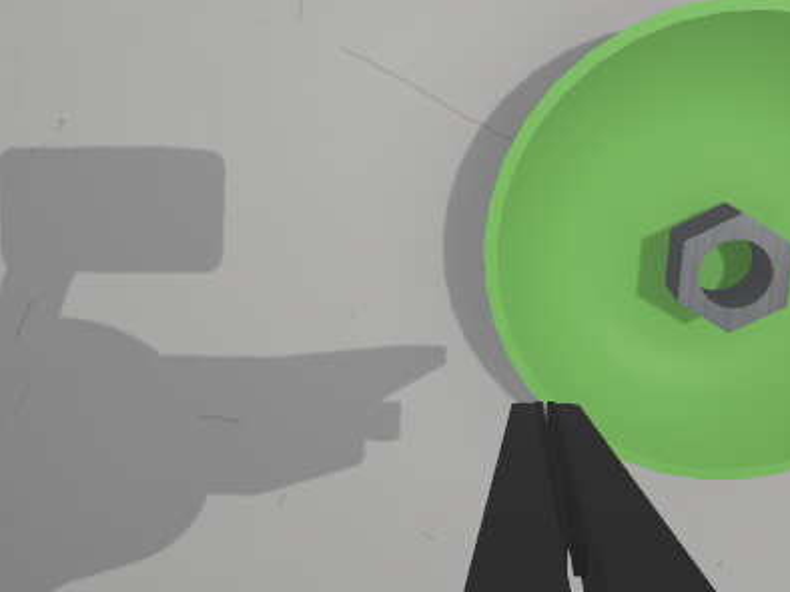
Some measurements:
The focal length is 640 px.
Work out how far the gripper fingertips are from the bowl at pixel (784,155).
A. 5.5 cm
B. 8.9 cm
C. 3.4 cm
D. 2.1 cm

B

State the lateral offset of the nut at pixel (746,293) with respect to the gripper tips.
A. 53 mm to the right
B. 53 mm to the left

A

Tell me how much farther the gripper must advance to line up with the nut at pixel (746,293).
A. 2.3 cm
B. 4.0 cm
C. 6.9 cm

B

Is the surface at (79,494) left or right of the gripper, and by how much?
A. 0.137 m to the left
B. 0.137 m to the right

A

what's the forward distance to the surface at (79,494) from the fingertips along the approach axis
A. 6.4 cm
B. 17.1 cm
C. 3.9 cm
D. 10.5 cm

A

